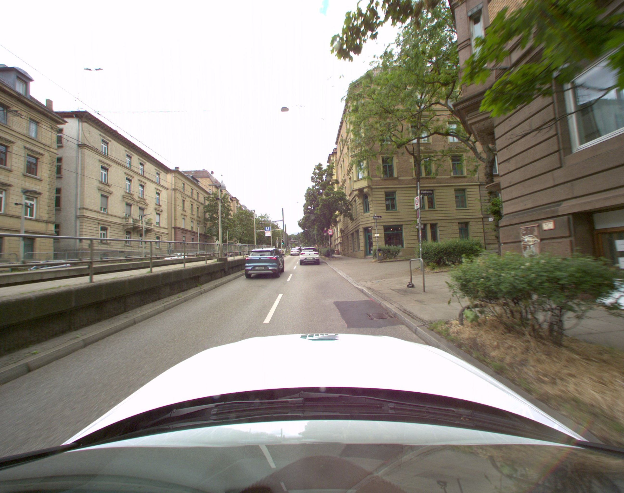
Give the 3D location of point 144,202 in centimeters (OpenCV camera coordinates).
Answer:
(-2464, -607, 3352)

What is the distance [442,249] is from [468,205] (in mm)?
16586

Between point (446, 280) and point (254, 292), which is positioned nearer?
point (446, 280)

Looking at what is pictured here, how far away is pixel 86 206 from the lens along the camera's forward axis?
2461cm

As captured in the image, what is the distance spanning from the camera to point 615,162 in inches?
168

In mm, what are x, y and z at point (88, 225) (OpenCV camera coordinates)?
(-24157, -2095, 24800)

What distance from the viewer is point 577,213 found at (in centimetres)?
500

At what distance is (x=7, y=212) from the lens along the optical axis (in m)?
18.1

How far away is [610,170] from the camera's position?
434cm

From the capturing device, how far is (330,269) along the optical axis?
53.6 ft

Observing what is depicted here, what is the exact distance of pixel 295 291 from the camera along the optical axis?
8154mm

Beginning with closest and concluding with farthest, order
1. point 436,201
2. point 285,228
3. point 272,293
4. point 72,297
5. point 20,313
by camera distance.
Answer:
1. point 20,313
2. point 72,297
3. point 272,293
4. point 436,201
5. point 285,228

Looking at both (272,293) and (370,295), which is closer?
(370,295)

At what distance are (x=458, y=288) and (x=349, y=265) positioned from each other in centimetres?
1375

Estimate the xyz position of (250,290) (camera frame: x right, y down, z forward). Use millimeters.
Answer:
(-2385, 1639, 8463)

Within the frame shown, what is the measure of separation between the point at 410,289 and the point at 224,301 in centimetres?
549

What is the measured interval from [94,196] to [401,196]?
33.0 m

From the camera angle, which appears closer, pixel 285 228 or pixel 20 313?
pixel 20 313

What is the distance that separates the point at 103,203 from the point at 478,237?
1424 inches

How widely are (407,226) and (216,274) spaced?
18.4 metres

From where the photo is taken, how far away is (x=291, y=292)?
8031mm

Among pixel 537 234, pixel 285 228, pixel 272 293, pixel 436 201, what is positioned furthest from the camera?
pixel 285 228

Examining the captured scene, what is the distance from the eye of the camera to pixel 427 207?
76.1 ft
